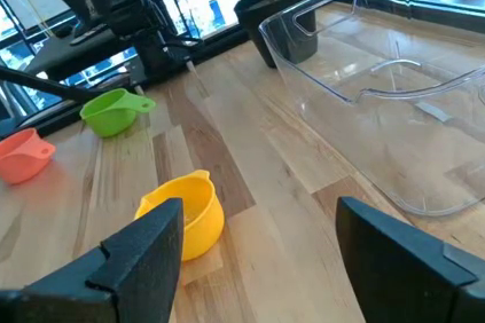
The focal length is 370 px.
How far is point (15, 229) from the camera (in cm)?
45.6
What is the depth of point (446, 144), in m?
0.302
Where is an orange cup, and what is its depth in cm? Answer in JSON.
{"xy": [17, 158], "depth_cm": 55.0}
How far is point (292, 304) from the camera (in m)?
0.239
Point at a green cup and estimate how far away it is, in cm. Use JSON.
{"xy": [109, 111], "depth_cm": 55.0}
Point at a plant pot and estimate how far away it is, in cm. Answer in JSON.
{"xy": [257, 9], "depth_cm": 49.8}
